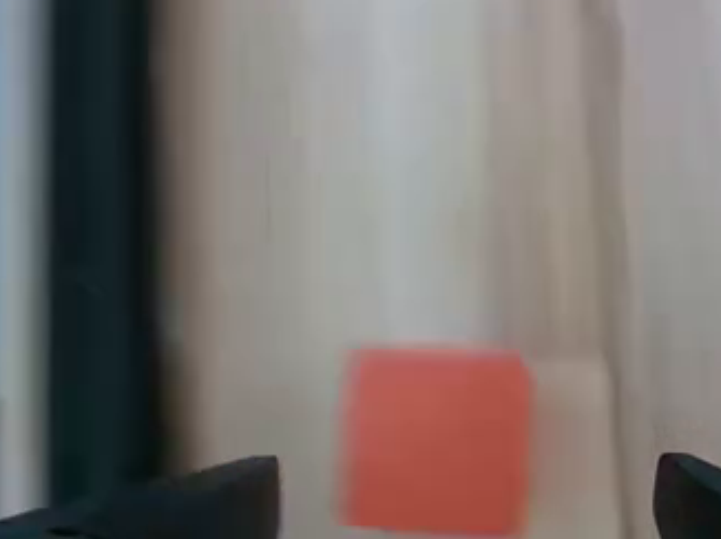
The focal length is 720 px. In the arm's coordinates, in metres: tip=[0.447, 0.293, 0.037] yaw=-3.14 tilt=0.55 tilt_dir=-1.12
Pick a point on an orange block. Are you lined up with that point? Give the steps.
Orange block: pixel (436, 400)
Where the gripper would land: (471, 488)
Error right in the image ~ -0.005 m
Error up in the image ~ 0.014 m
Image right, in the arm's axes = (cos(yaw), sin(yaw)) = (cos(-3.14), sin(-3.14)) = (-1.000, -0.002)
Image up, in the arm's axes = (-sin(yaw), cos(yaw)) = (0.002, -1.000)
Move = error right * image right + error up * image up = -0.005 * (-1.000, -0.002) + 0.014 * (0.002, -1.000) = (0.005, -0.014) m
Target = tip + move = (0.447, 0.293) + (0.005, -0.014) = (0.452, 0.279) m
Distance to move = sqrt(0.005**2 + (-0.014)**2) = 0.015 m
Lined up (within 0.02 m)? 0.015 < 0.02, so yes
